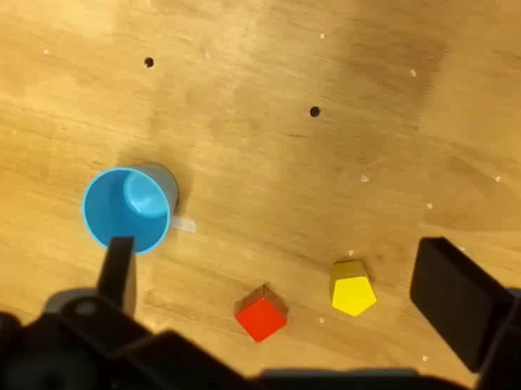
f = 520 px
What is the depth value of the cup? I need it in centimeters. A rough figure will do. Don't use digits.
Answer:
fifty centimetres
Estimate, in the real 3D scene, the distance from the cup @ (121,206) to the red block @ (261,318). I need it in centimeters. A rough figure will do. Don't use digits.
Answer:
seventeen centimetres
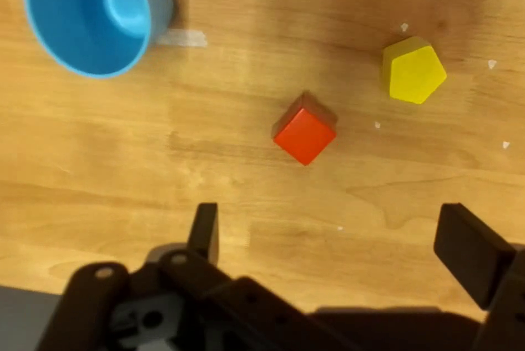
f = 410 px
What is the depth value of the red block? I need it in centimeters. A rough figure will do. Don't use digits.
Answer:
thirty-one centimetres
